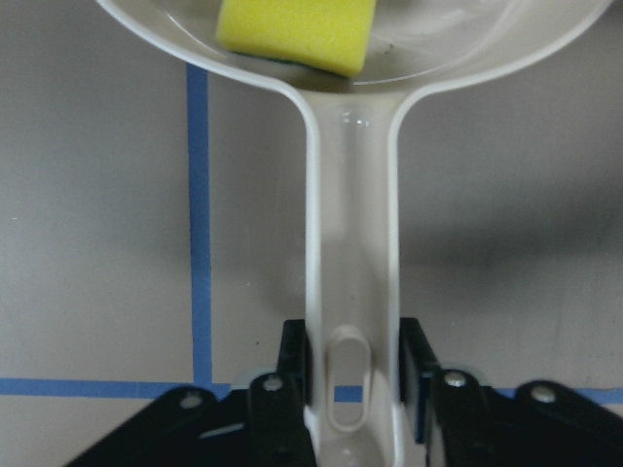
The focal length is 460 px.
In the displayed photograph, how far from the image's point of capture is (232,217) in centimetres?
22.5

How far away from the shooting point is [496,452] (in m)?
0.09

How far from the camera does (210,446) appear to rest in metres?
0.10

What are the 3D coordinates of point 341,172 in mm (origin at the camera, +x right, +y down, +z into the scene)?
(8, -22, 168)

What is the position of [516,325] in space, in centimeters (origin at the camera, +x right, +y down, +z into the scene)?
(10.5, 4.9, 24.1)

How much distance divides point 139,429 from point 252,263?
13.8 centimetres

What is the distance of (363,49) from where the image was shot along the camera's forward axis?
188 millimetres

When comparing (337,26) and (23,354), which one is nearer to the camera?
(337,26)

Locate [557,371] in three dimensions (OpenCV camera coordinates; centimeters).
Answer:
(12.9, 7.5, 24.7)

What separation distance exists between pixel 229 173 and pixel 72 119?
0.254 feet

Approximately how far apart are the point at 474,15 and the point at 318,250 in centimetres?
13.4

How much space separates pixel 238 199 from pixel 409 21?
114 mm

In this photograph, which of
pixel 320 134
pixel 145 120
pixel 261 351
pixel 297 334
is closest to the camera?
pixel 297 334

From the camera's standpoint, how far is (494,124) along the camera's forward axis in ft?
0.72

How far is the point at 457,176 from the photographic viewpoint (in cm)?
22.5

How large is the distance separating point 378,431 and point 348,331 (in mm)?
35

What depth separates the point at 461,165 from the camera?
0.22 meters

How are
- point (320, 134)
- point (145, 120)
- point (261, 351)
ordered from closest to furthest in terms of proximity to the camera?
1. point (320, 134)
2. point (145, 120)
3. point (261, 351)

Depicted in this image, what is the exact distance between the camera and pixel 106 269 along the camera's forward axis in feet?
0.75

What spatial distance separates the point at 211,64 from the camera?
170 millimetres

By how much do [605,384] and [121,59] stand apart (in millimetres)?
301

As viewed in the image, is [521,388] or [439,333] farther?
[439,333]

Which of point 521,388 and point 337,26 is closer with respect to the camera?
point 521,388
